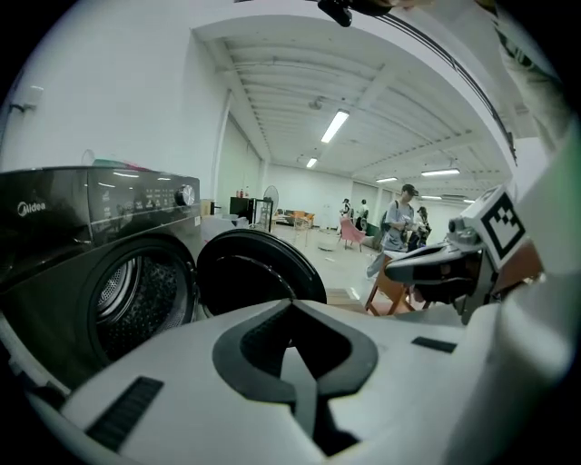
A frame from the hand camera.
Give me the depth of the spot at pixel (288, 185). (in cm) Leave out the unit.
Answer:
600
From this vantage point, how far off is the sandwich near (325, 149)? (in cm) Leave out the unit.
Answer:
not in this picture
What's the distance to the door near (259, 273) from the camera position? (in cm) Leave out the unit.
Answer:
37
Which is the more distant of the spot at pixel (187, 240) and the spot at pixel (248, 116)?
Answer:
spot at pixel (248, 116)
